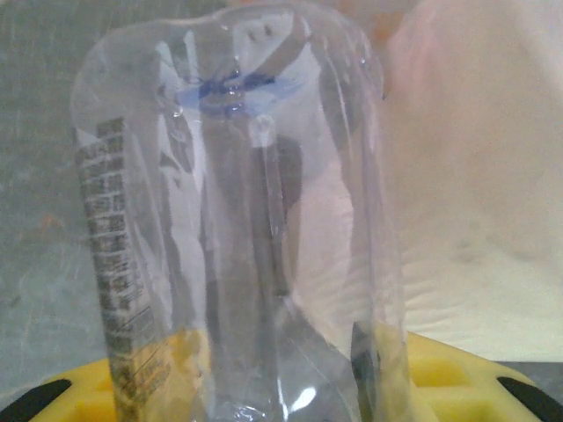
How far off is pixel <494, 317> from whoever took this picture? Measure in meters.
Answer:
about 0.197 m
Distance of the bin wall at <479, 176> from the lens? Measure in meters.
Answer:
about 0.162 m
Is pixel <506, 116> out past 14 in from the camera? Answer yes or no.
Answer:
no
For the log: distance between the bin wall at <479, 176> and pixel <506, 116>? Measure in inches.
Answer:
about 1.1 in
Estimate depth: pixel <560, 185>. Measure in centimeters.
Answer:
about 13.5 cm
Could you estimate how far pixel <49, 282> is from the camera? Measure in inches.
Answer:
about 11.5 in
